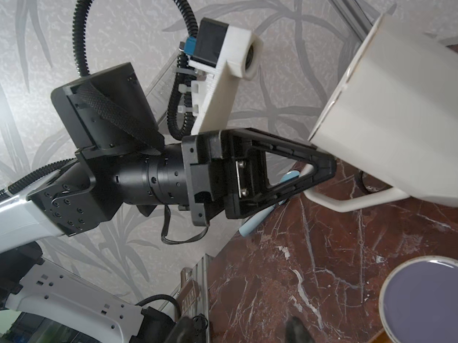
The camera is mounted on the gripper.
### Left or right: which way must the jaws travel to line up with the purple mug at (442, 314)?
Right

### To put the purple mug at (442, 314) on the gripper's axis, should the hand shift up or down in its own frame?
Down

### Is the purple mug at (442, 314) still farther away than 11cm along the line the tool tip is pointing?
No

